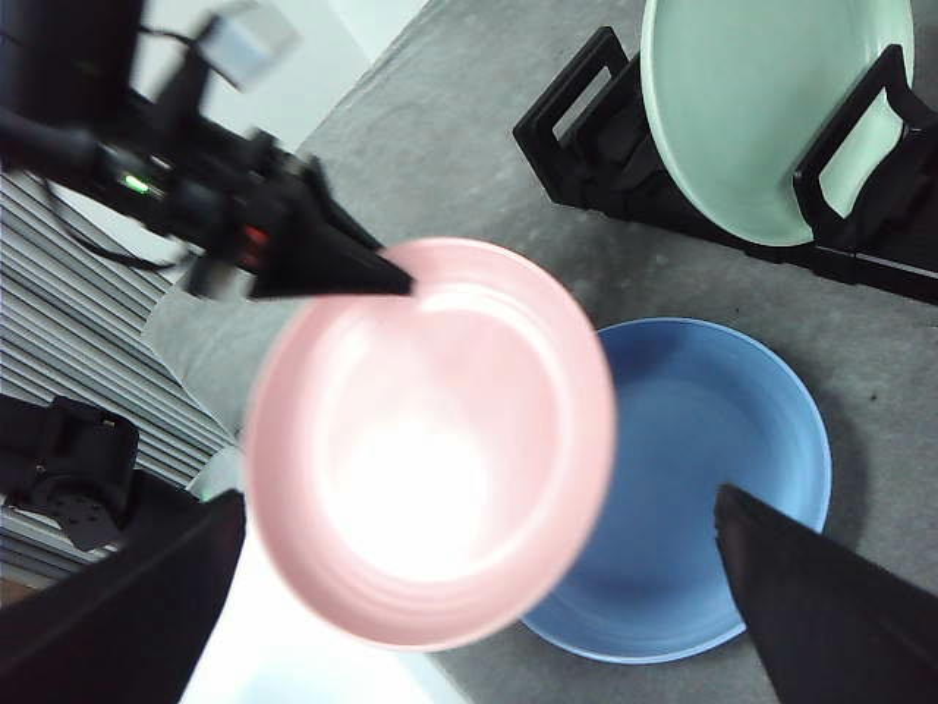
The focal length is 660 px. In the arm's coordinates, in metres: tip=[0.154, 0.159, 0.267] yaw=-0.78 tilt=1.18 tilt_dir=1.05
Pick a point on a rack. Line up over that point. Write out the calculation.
Rack: at (588, 132)
Spot straight below the gripper: below the picture
Gap right in the picture ≈ -0.006 m
Gap up in the picture ≈ 0.385 m
Picture right, in the arm's axes = (cos(yaw), sin(yaw)) = (cos(-0.78), sin(-0.78)) = (0.711, -0.703)
Picture up, in the arm's axes = (-sin(yaw), cos(yaw)) = (0.703, 0.711)
Move = gap right · picture right + gap up · picture up = -0.006 · (0.711, -0.703) + 0.385 · (0.703, 0.711) = (0.266, 0.278) m
New position = tip + move = (0.154, 0.159) + (0.266, 0.278) = (0.420, 0.437) m
Distance to move = √(0.266² + 0.278²) = 0.385 m
Lined up before moving (within 0.02 m)? 0.385 ≥ 0.02, so no
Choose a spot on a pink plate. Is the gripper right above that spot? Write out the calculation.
Pink plate: at (425, 439)
Spot straight below the gripper: below the picture
Gap right in the picture ≈ -0.112 m
Gap up in the picture ≈ 0.131 m
Picture right, in the arm's axes = (cos(yaw), sin(yaw)) = (cos(-0.78), sin(-0.78)) = (0.711, -0.703)
Picture up, in the arm's axes = (-sin(yaw), cos(yaw)) = (0.703, 0.711)
Move = gap right · picture right + gap up · picture up = -0.112 · (0.711, -0.703) + 0.131 · (0.703, 0.711) = (0.012, 0.172) m
New position = tip + move = (0.154, 0.159) + (0.012, 0.172) = (0.166, 0.331) m
Distance to move = √(0.012² + 0.172²) = 0.172 m
Lined up (within 0.02 m)? 0.172 ≥ 0.02, so no
